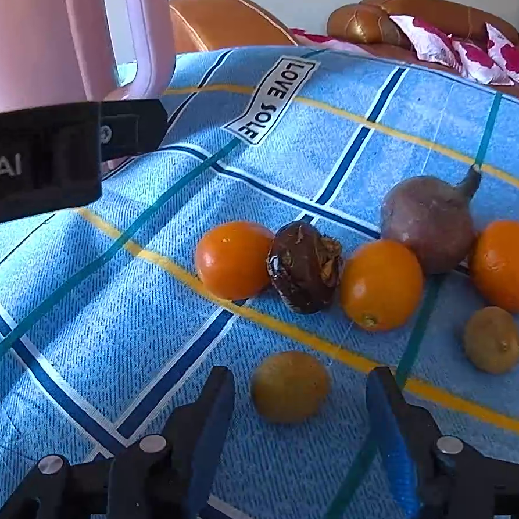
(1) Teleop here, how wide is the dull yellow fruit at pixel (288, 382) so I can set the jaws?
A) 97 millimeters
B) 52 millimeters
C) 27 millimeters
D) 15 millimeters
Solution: C
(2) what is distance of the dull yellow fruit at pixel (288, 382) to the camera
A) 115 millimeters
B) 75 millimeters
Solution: A
